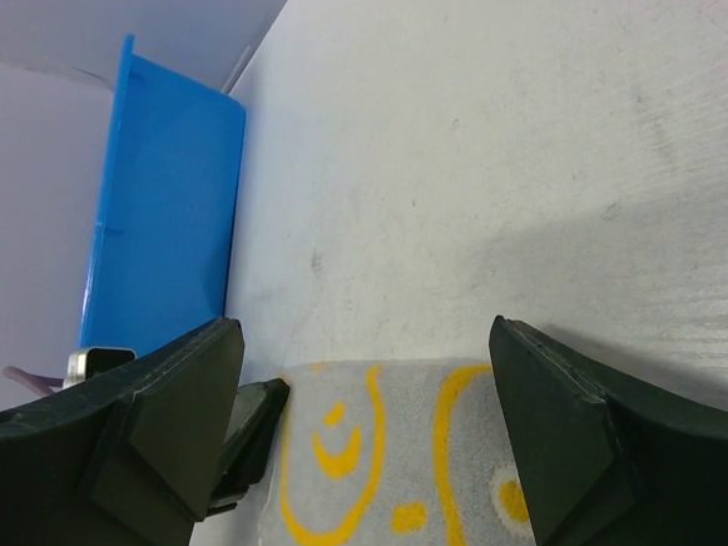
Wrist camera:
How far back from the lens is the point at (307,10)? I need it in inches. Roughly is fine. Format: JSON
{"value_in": 16}
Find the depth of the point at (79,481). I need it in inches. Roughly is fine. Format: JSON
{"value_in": 3}
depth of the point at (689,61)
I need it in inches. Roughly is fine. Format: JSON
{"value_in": 5}
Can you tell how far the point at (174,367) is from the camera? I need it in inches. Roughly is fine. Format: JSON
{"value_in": 4}
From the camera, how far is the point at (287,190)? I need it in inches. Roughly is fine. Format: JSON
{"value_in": 15}
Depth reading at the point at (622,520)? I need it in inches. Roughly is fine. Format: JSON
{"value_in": 3}
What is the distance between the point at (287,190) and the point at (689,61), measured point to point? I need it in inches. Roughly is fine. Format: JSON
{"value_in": 12}
